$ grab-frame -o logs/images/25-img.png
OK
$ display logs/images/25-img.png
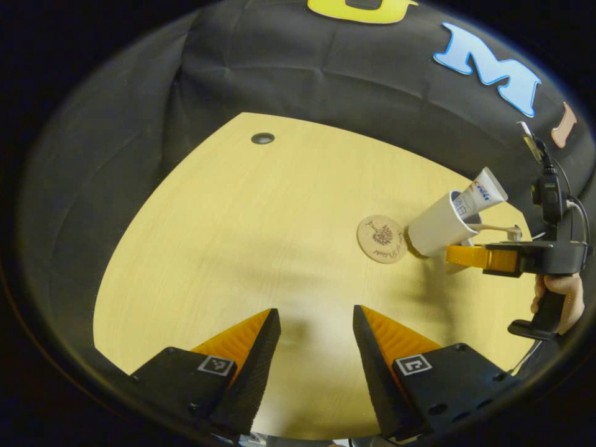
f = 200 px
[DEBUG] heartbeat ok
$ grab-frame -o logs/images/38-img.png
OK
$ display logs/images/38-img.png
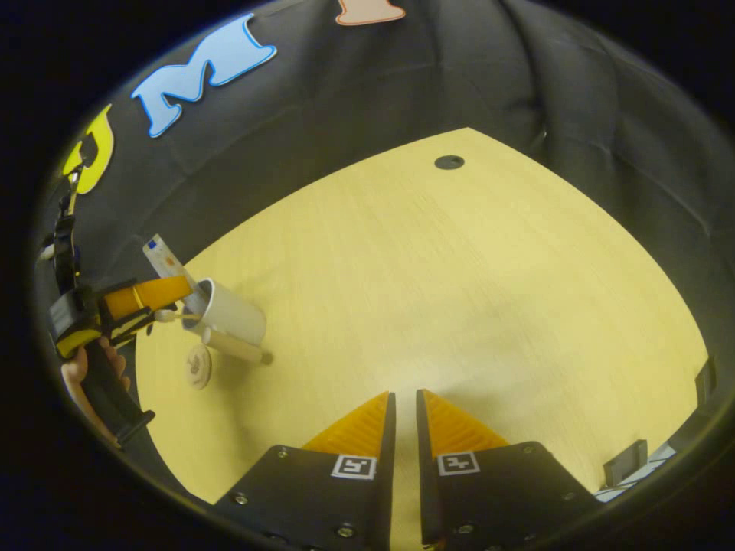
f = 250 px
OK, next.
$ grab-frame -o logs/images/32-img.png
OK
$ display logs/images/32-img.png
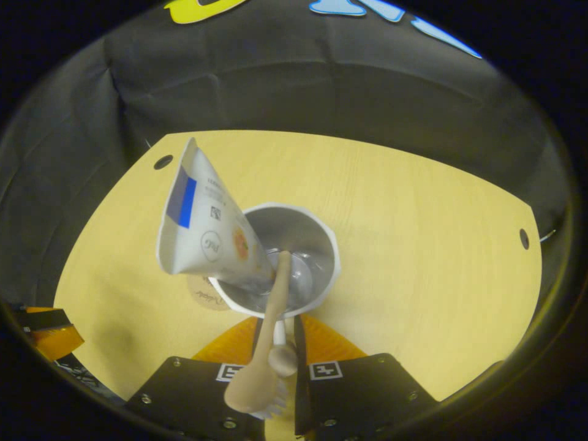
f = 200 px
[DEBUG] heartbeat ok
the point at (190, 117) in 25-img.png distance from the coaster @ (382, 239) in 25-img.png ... 83.5 centimeters
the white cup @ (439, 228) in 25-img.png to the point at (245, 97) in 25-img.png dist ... 68.8 centimeters
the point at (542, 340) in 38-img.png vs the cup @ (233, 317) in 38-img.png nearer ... The point at (542, 340) in 38-img.png
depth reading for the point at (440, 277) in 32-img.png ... 20.0 centimeters
